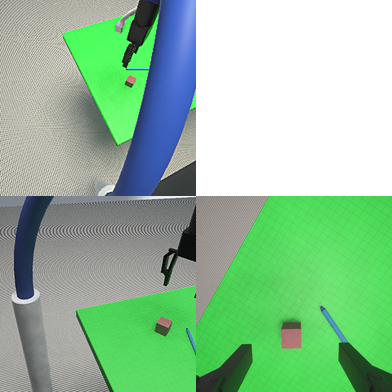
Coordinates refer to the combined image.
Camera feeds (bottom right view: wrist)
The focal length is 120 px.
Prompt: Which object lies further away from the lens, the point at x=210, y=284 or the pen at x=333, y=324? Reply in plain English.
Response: The point at x=210, y=284 is further.

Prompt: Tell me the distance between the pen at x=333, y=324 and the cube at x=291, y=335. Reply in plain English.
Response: It comes to 7.9 cm.

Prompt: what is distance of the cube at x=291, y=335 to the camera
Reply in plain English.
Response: It's 19.3 cm away.

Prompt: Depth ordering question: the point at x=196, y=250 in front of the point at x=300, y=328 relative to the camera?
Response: No.

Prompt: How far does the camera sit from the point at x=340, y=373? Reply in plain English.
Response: Its depth is about 23.1 cm.

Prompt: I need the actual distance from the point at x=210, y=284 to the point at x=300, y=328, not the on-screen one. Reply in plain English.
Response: roughly 109.0 cm

